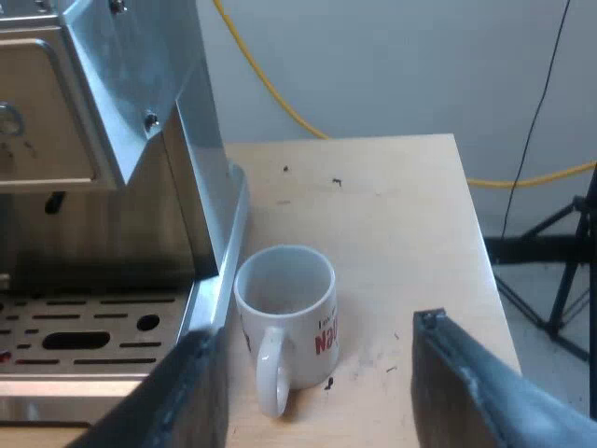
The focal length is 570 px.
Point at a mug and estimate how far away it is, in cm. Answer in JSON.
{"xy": [284, 285], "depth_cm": 50.0}
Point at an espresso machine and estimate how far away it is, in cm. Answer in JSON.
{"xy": [125, 198], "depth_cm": 47.7}
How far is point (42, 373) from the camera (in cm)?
45.0
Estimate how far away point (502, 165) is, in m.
1.285
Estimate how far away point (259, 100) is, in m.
1.231
